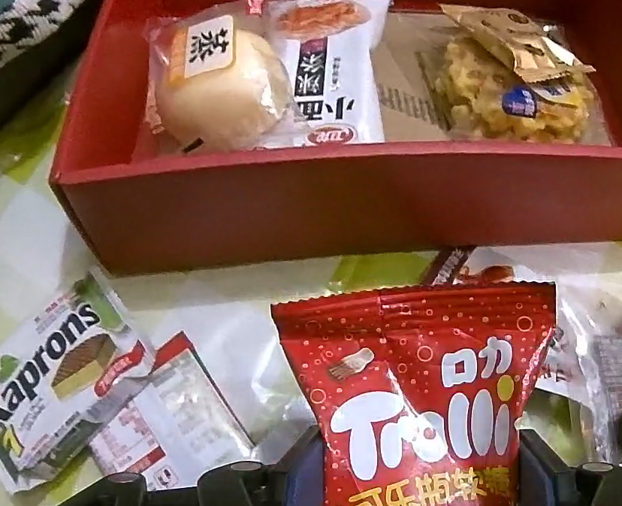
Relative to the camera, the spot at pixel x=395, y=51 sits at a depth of 30.3 centimetres.
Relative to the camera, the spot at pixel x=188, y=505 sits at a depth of 9.4 centimetres.
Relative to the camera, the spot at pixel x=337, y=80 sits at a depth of 26.2 centimetres.
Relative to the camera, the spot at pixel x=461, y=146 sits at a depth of 18.6 centimetres.
